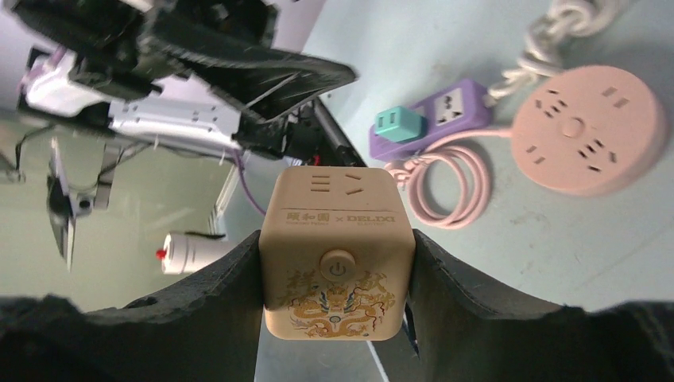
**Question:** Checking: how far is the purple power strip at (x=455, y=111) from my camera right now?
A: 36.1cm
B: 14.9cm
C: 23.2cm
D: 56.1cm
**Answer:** A

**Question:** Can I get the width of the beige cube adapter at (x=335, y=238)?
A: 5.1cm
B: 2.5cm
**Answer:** A

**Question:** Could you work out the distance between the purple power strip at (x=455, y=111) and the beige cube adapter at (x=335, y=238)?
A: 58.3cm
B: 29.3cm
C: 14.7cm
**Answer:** B

